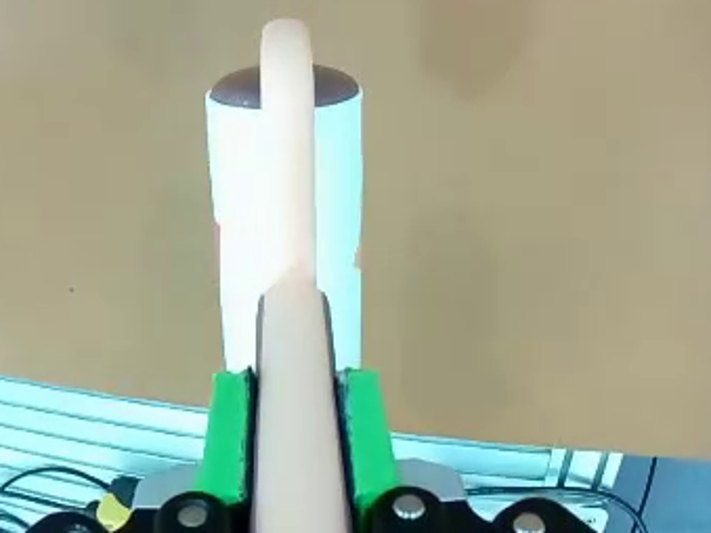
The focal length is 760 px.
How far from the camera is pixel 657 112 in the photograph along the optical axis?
34.1cm

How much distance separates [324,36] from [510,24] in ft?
0.291

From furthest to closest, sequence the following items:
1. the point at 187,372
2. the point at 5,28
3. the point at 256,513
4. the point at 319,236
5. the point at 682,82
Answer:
1. the point at 187,372
2. the point at 5,28
3. the point at 682,82
4. the point at 319,236
5. the point at 256,513

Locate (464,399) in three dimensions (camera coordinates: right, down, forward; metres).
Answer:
(0.064, 0.077, 0.437)

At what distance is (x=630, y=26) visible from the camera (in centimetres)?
32.5

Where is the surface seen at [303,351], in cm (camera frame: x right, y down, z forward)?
(-1.0, 1.7, 15.1)

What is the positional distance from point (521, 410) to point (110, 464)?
39.3 cm

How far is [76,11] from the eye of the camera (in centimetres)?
36.8

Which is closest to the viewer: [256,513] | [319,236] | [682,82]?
[256,513]

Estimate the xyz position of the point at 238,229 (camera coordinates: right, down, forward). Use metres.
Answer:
(-0.029, -0.009, 0.184)

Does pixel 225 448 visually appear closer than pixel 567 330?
Yes

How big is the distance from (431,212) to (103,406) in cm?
36.7

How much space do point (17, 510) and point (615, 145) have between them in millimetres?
679

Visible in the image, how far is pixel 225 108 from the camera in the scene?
0.179m

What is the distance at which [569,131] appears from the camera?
35.4 centimetres

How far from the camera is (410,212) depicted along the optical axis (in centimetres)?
38.9

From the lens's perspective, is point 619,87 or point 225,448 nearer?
point 225,448

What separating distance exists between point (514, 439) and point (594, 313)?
0.096m

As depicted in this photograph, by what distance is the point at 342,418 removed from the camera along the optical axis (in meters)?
0.142

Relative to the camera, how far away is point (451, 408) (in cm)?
44.0

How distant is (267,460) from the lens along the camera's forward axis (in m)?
0.128

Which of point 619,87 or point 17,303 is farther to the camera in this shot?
point 17,303

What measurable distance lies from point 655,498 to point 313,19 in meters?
1.428
